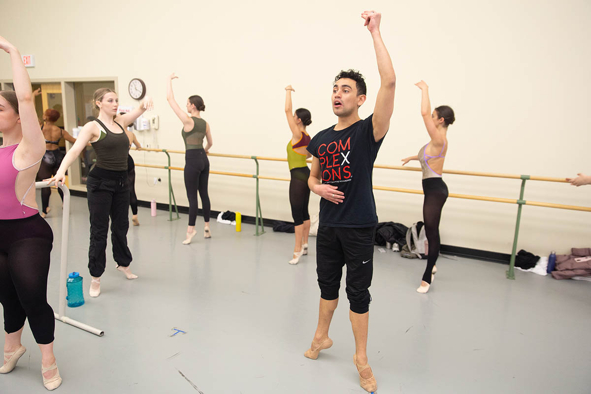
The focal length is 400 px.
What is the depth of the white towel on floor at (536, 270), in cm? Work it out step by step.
Edges: (514, 267), (547, 269)
True size ≈ 34.2 cm
Size in the image = √((547 - 514)² + (269 - 267)²) = 33 px
Depth = focal length × true size / size in the image = 400 × 34.2 / 33 = 414.5 cm
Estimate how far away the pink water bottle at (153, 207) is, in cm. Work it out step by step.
Edges: (153, 199), (153, 216)
True size ≈ 27.6 cm
Size in the image = 216 - 199 = 17 px
Depth = focal length × true size / size in the image = 400 × 27.6 / 17 = 649.4 cm
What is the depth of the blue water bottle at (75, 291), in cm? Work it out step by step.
Edges: (72, 272), (75, 307)
True size ≈ 27.3 cm
Size in the image = √((75 - 72)² + (307 - 272)²) = 35 px
Depth = focal length × true size / size in the image = 400 × 27.3 / 35 = 312.0 cm
